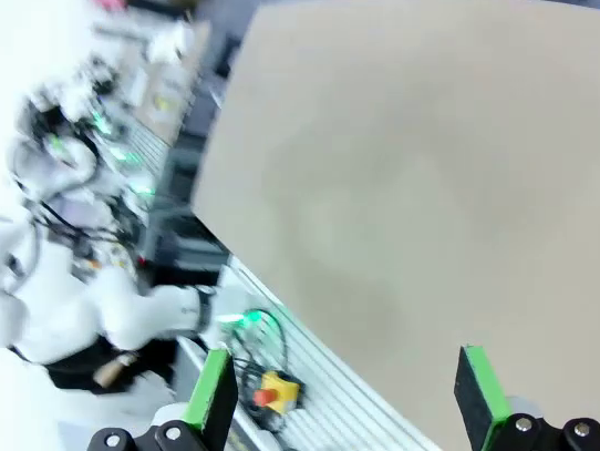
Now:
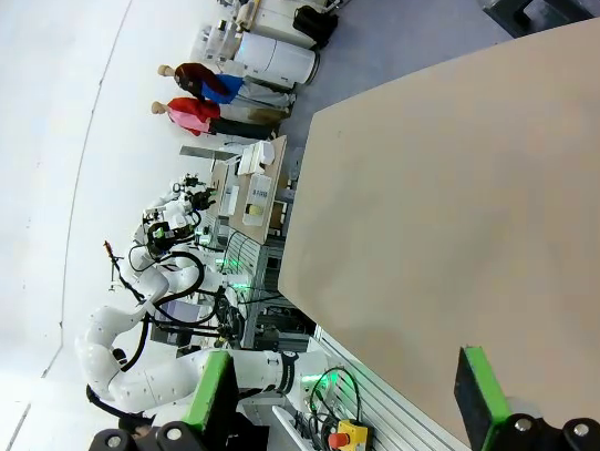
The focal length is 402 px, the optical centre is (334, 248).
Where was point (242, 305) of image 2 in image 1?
[145, 212]
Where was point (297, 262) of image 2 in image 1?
[221, 184]
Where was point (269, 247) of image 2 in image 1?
[179, 150]
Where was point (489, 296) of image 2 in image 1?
[493, 301]
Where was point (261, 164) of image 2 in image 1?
[179, 54]
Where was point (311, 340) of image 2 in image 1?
[227, 270]
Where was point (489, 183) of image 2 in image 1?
[513, 165]
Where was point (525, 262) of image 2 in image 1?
[546, 275]
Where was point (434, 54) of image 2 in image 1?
out of view
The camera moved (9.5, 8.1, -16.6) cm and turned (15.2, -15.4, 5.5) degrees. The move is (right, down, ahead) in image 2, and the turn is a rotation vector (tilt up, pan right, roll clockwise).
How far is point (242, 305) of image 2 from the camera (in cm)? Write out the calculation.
Same point in image 1: (145, 212)
Lens distortion: too large to triangulate
Depth ≈ 217.2 cm
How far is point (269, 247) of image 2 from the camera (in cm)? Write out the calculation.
Same point in image 1: (179, 150)
Lens distortion: too large to triangulate
Depth ≈ 219.0 cm
